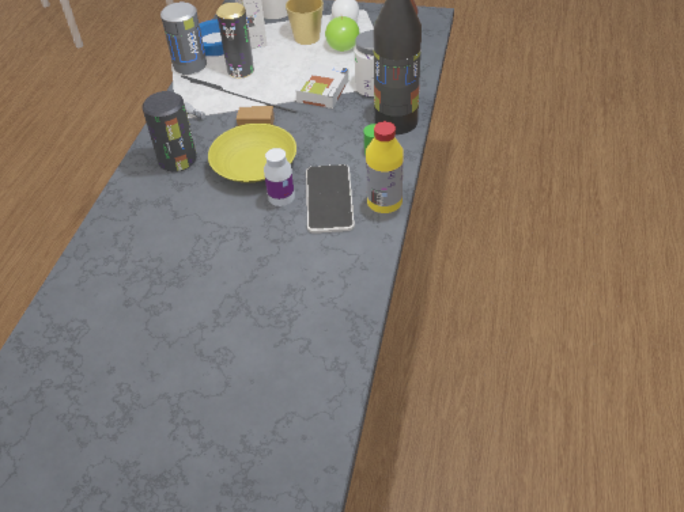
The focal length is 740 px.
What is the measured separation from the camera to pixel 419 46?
1.153 m

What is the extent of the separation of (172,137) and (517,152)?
1.289 meters

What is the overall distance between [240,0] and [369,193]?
54.7cm

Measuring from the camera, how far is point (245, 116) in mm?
1269

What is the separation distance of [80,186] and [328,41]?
1078 mm

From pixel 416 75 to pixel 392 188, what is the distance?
0.712ft

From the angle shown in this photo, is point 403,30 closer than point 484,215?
Yes

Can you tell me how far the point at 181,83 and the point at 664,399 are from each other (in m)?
1.210

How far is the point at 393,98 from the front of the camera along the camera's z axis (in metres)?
1.202

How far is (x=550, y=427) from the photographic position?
158.5 cm

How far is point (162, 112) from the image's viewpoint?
3.705 feet

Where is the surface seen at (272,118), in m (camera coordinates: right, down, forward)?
(-0.122, -0.242, 1.285)

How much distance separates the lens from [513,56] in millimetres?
2508

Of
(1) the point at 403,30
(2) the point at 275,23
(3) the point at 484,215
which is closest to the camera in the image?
(1) the point at 403,30

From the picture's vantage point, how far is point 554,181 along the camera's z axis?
208.7 centimetres

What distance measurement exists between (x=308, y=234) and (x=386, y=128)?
200 millimetres

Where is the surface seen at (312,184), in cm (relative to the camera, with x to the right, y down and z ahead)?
(-4.8, -11.5, 117.3)

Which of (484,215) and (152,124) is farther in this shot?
(484,215)

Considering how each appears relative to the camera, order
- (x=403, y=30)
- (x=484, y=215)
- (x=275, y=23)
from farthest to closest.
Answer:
1. (x=484, y=215)
2. (x=275, y=23)
3. (x=403, y=30)

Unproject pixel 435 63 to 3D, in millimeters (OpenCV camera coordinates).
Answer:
(179, -369, 1397)

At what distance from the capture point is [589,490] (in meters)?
1.490

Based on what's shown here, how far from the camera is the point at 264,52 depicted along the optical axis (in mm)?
1445
